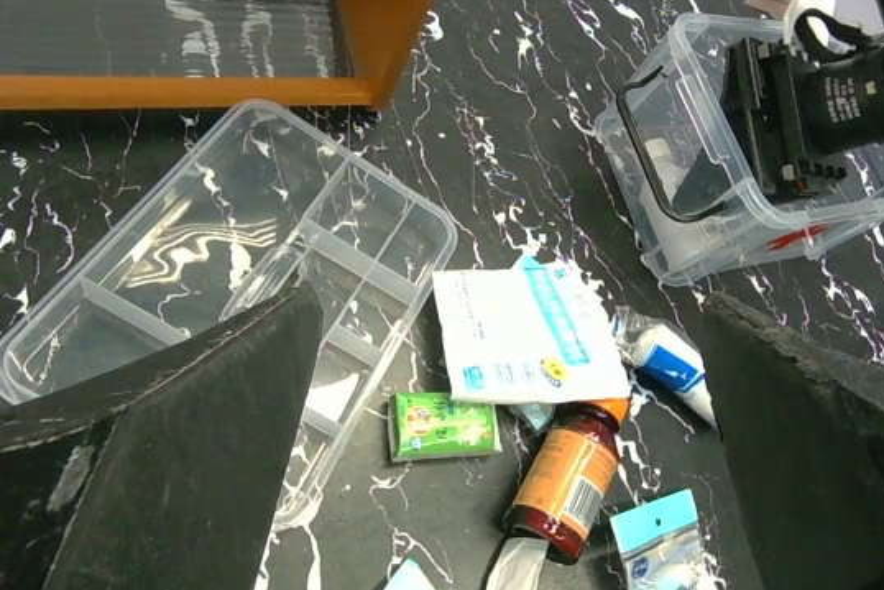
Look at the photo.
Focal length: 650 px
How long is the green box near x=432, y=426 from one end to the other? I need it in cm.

6.0 centimeters

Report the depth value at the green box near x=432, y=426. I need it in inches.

13.8 inches

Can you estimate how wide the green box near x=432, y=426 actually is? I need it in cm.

3.3 centimeters

